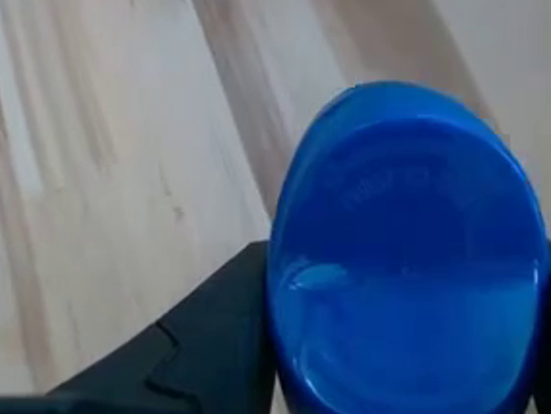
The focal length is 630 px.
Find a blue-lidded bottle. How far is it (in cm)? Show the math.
Position in the image: (408, 253)
Endpoints: (268, 294), (542, 294)
Apparent size = 542 - 268 = 274 px
Actual size ≈ 3.7 cm
Distance from the camera = focal length × actual size / apparent size = 630 × 3.7 / 274 = 8.5 cm
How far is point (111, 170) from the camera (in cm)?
24.0
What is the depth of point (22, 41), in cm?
26.3
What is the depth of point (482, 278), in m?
0.084
